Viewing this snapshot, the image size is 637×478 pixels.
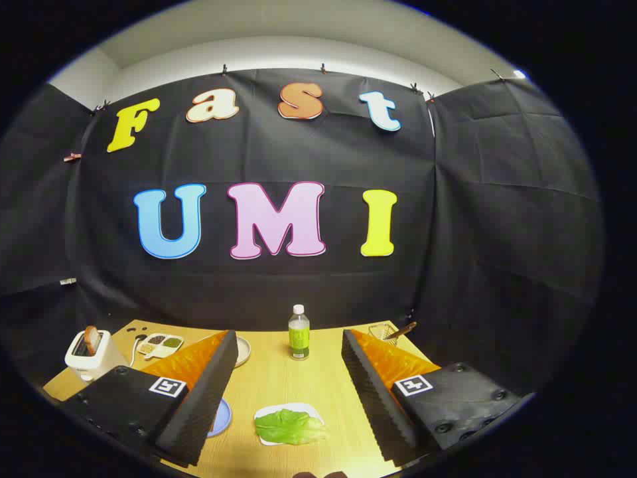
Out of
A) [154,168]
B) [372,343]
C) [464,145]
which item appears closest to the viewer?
[372,343]

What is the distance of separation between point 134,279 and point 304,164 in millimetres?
932

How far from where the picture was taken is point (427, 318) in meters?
0.882

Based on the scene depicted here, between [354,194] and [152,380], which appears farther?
[354,194]

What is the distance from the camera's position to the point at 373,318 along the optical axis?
35.84 inches

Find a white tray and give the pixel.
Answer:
[314, 413]

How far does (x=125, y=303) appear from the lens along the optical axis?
685mm

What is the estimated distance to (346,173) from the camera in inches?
33.11

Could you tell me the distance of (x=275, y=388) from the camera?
0.426m

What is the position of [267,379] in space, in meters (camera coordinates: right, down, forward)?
(-0.129, 0.440, 0.465)

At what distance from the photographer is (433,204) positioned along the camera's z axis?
3.056 feet

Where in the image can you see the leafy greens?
[291, 427]

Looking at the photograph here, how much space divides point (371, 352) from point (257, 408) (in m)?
0.473

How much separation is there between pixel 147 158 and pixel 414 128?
127.5 centimetres

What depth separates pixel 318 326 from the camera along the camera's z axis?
0.859 meters

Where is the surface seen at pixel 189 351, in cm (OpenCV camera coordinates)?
(-7.2, 7.4, 9.2)

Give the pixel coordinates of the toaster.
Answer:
(85, 357)

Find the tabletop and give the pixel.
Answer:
(275, 378)

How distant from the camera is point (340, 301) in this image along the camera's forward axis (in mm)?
869

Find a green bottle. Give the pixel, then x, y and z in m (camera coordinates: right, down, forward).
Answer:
[298, 332], at (-0.049, 0.294, 0.547)

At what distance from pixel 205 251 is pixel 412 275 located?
901mm

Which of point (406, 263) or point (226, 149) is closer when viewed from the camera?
point (226, 149)
